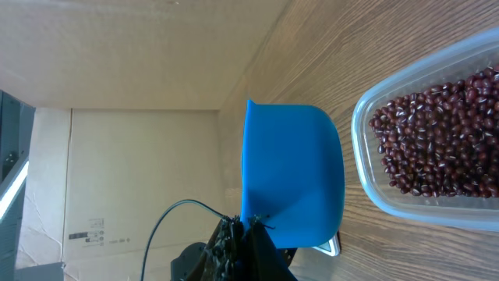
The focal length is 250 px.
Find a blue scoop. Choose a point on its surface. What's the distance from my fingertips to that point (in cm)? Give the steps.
Where the fingertips would meet: at (246, 232), depth ~ 9.5 cm
Blue scoop: at (293, 170), depth ~ 10.1 cm
Ahead = object depth - fingertip depth = 10.1 - 9.5 = 0.6 cm
Right of the fingertips ~ 1.9 cm
Down from the fingertips ~ -2.2 cm
Distance = sqrt(ahead**2 + right**2 + down**2) = sqrt(0.6**2 + 1.9**2 + (-2.2)**2) = 3.0 cm
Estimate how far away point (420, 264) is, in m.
0.269
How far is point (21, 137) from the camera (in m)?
2.091
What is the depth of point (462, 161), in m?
0.194
